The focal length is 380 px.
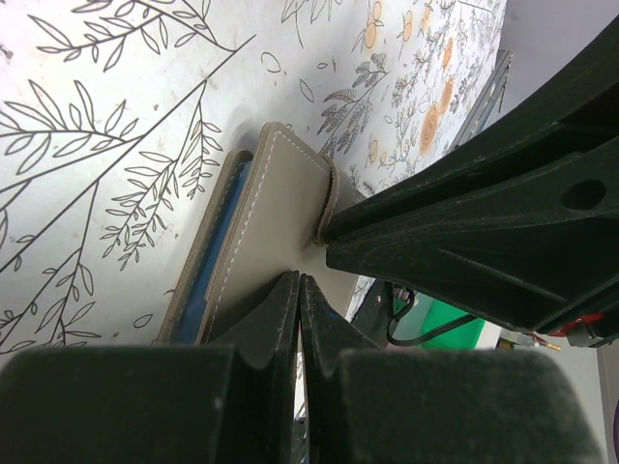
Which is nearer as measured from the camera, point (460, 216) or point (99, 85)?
point (99, 85)

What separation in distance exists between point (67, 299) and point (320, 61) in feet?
0.39

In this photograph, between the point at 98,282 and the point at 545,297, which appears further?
the point at 545,297

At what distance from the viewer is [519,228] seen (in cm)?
11.2

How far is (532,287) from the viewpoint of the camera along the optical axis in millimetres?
124

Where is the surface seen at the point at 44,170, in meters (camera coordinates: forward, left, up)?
(0.076, 0.052, 0.013)

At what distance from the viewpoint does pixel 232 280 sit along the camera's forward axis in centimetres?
11.7

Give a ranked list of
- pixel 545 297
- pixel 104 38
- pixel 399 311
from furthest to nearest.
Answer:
pixel 399 311
pixel 545 297
pixel 104 38

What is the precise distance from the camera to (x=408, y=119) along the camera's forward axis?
0.829ft

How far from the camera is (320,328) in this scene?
8.8cm

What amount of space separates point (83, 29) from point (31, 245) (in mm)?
45

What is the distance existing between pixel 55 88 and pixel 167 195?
0.04m

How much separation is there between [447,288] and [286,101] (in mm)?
90

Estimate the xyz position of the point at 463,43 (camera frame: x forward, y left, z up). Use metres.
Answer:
(0.312, -0.134, 0.159)

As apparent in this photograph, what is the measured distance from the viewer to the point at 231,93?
113 millimetres

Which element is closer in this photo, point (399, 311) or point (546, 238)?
point (546, 238)

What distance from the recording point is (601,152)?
96 millimetres

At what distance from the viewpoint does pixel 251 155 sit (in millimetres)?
128

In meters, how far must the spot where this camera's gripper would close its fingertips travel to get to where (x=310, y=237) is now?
0.02

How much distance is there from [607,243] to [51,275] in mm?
148

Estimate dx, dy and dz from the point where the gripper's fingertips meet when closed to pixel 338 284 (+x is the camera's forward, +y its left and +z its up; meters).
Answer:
(0.039, -0.020, -0.006)

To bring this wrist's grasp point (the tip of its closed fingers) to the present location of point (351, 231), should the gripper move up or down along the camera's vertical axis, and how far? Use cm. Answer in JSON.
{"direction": "up", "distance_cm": 2.0}

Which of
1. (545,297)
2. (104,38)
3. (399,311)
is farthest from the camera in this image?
(399,311)

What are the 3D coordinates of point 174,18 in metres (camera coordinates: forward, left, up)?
(0.090, 0.031, 0.052)

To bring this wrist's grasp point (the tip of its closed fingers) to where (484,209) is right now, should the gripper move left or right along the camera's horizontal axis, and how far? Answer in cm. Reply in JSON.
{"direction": "right", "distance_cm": 5.5}

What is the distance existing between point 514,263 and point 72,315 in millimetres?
131

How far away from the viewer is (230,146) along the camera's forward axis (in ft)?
0.39
